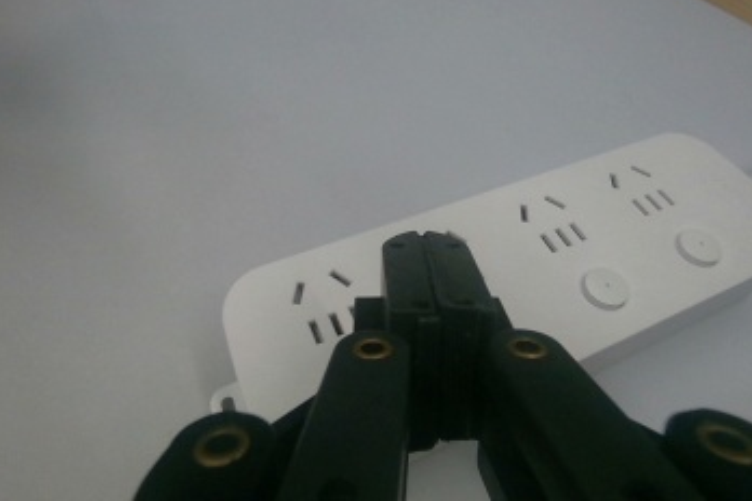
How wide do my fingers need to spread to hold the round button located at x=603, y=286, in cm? Just about 1.4 centimeters.
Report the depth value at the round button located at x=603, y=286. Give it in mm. 149 millimeters or so.
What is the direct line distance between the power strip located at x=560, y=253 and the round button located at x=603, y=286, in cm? I get 1.7 centimeters.
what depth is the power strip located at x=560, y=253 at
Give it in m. It's roughly 0.158 meters from the lens.
